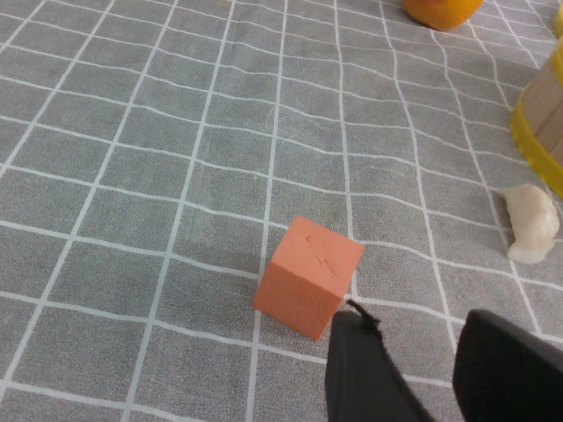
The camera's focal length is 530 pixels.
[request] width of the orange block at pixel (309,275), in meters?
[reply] About 0.034 m.
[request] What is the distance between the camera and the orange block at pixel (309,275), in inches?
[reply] About 8.9 in.
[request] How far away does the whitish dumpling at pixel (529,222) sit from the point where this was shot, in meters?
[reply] About 0.310 m.
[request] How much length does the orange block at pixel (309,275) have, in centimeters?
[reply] About 4.8 cm.
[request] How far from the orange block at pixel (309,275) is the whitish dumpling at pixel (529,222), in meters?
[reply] About 0.167 m.
